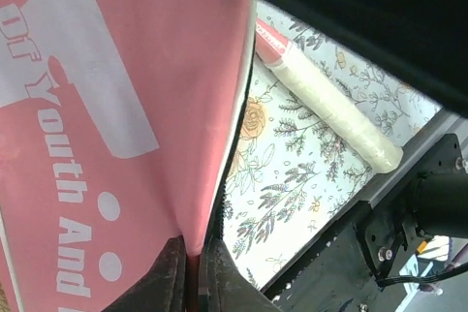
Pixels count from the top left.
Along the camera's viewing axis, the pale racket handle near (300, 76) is 30.8 cm out.
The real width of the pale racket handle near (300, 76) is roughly 2.7 cm.
